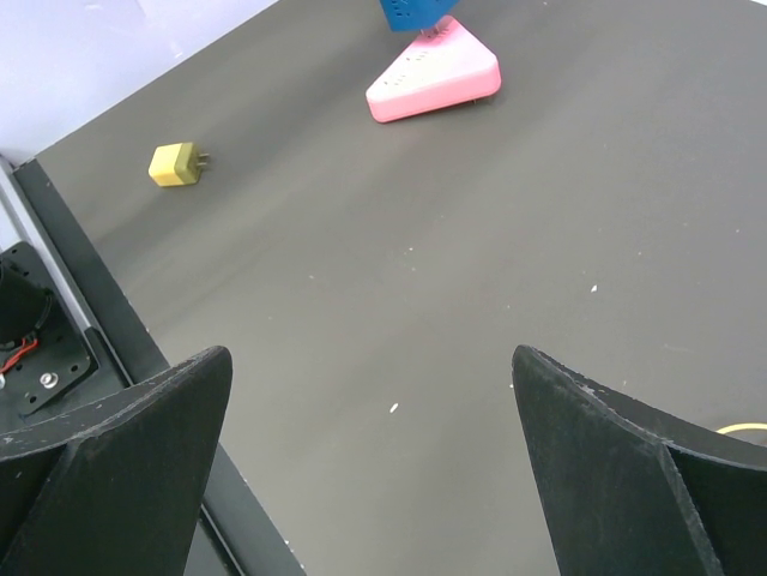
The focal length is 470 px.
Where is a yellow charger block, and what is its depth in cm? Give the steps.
Position in the image: (176, 162)
Endpoints: (150, 165), (201, 165)
Apparent span = 201 − 150 = 51 px
Real span ≈ 5.2 cm
Depth = focal length × real span / apparent span = 470 × 5.2 / 51 = 47.9 cm
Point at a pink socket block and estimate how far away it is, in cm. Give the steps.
Position in the image: (446, 69)
Endpoints: (376, 79), (489, 50)
Apparent span = √((489 − 376)² + (79 − 50)²) = 117 px
Real span ≈ 11.7 cm
Depth = focal length × real span / apparent span = 470 × 11.7 / 117 = 47.0 cm
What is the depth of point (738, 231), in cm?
38.0
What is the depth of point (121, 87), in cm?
65.7
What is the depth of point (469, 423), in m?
0.342
